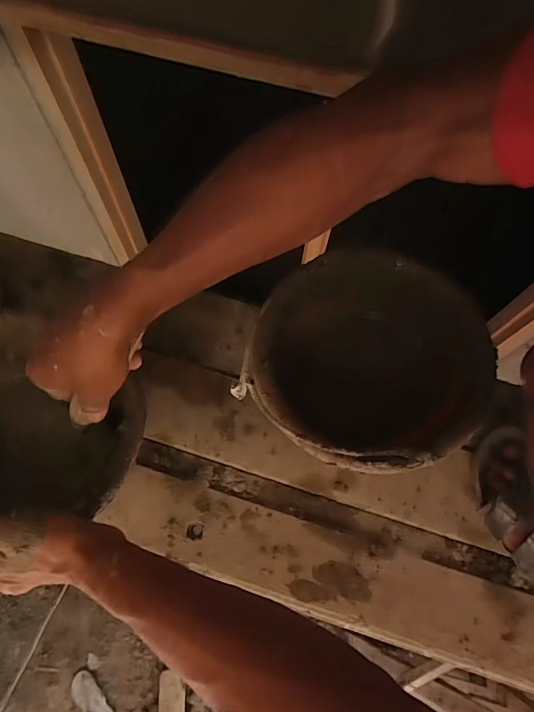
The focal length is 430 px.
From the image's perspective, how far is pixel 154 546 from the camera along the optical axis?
1.777 feet

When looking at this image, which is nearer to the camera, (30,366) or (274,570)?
(30,366)

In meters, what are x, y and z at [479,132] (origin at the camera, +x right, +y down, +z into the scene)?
(0.116, -0.122, 0.238)

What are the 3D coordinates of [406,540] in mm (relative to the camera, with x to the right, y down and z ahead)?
(175, 231, 545)

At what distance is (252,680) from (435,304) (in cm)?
47.2

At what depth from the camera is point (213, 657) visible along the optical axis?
10.80 inches

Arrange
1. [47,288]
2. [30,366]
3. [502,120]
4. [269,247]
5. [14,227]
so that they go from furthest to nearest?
[14,227]
[47,288]
[30,366]
[269,247]
[502,120]

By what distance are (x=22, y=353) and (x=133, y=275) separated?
0.292 meters

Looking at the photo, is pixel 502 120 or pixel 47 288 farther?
pixel 47 288

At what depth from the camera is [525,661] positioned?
493 millimetres

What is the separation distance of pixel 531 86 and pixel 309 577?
0.502 meters

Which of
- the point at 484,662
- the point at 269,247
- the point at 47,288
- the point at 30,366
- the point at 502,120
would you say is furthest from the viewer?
the point at 47,288

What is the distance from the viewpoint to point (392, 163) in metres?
0.270

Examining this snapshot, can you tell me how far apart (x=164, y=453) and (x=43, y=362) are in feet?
0.921

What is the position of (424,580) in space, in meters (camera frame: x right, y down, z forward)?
(0.187, 0.265, 0.514)

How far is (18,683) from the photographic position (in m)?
2.105

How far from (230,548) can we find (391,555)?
195mm

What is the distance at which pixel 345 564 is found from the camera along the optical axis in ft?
1.711

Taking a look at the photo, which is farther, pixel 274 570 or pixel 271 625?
pixel 274 570

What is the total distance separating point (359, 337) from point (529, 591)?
37.4 cm

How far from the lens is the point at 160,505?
554 mm

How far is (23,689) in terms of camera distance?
2101 mm

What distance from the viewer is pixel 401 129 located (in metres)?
0.259
